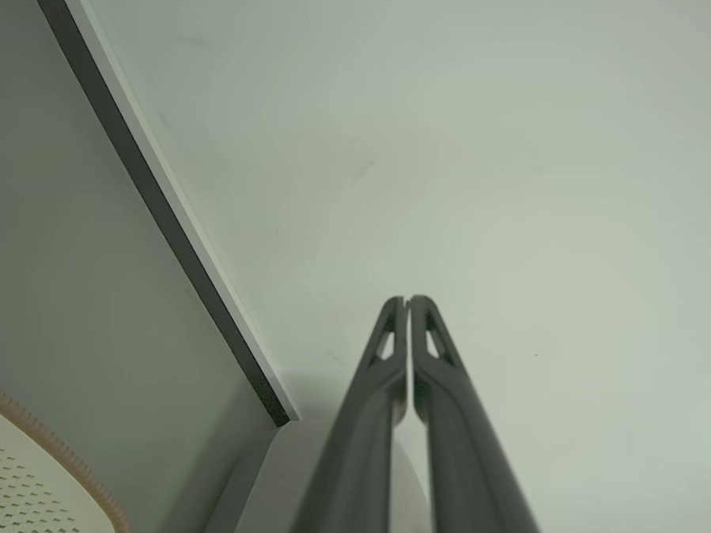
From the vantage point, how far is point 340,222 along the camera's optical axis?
61.3cm

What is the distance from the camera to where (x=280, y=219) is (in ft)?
2.067

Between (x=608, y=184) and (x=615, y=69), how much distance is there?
0.484 feet

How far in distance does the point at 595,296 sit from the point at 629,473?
1.722 ft

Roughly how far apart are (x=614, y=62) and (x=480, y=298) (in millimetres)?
378

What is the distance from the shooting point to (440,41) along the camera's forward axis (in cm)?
46.3

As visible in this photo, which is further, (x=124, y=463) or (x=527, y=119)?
(x=124, y=463)

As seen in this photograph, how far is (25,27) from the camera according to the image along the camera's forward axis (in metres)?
0.509

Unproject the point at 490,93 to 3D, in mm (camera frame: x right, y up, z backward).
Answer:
(172, 221, -480)

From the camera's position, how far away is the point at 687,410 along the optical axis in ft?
2.207

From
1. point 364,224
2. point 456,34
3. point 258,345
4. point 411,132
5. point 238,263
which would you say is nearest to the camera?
point 456,34

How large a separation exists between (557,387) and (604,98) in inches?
20.43

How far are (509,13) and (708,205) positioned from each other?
0.385 m

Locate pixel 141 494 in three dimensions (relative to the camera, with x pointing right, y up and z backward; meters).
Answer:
(-0.304, -0.325, -0.561)

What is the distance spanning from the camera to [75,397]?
0.505 meters

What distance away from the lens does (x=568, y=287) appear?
1.953 feet

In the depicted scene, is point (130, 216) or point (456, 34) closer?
point (456, 34)

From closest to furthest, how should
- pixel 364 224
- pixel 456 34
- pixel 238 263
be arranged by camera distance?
pixel 456 34 < pixel 364 224 < pixel 238 263

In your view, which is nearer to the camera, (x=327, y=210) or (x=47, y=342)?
(x=47, y=342)

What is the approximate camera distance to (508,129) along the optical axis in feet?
1.629

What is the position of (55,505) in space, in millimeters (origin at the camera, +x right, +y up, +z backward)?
(-269, -215, -354)

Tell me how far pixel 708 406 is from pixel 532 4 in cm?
79.0

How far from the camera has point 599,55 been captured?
0.434m
